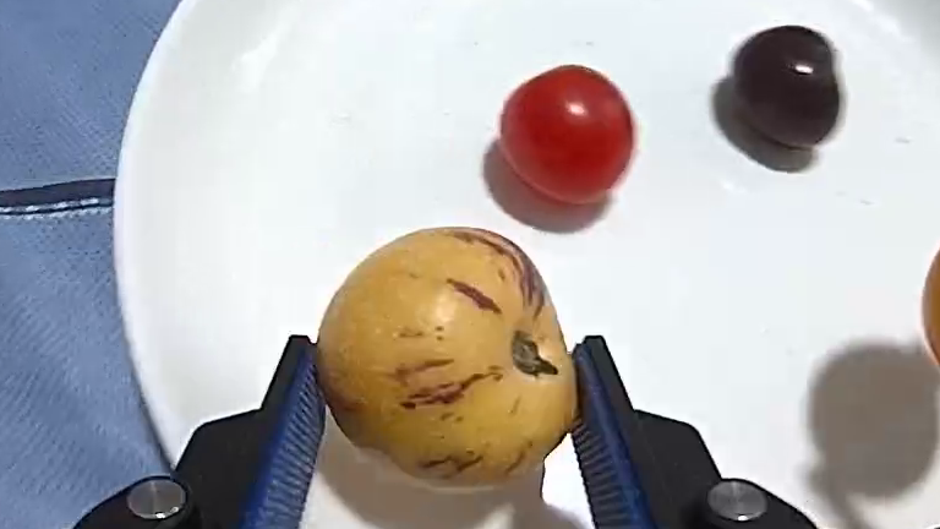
(1) To get the red tomato at pixel 567,134 over to the white plate at pixel 332,4, would it have to go right or left in the image?
Solution: Left.
(2) Is the red tomato at pixel 567,134 too wide to fit between gripper fingers that open to 5 cm?
Solution: No.
(3) Left or right: which way does the white plate at pixel 332,4 travel to reach the dark plum in this shot?
Solution: Right.
(4) Image-space vertical direction needed to move the red tomato at pixel 567,134 onto the white plate at pixel 332,4: up or down?
Solution: Up.
